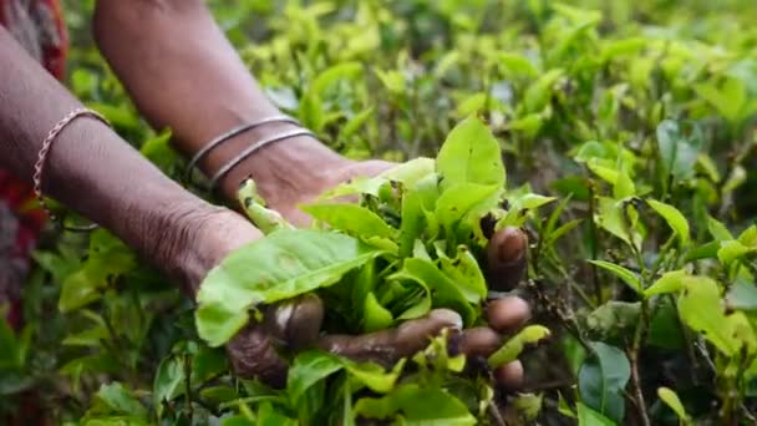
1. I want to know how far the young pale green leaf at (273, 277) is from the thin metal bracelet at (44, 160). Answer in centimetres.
Around 16.8 cm.
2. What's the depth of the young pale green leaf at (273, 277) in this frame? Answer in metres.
I'd estimate 0.622 m.
